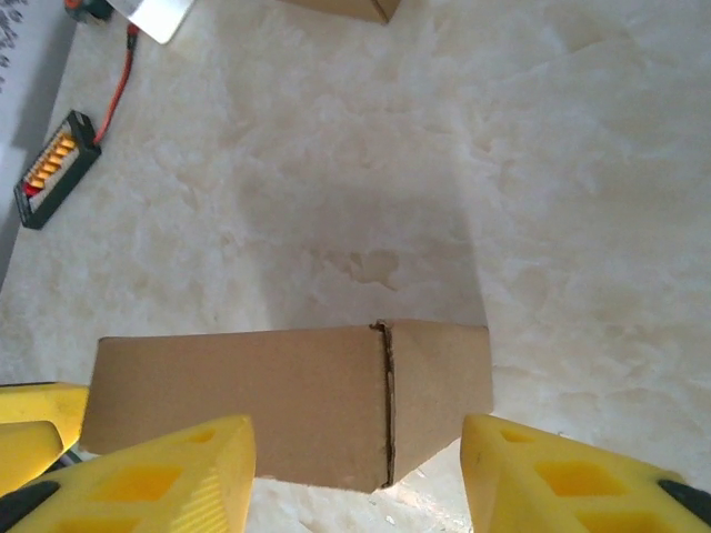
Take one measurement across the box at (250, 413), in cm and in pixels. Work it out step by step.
Physical span ≈ 20.8 cm
Endpoints: (83, 425), (492, 397)
Apparent span = √((492 - 83)² + (425 - 397)²) = 410 px
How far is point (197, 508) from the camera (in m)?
0.062
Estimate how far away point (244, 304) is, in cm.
36.5
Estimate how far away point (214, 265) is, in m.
0.387
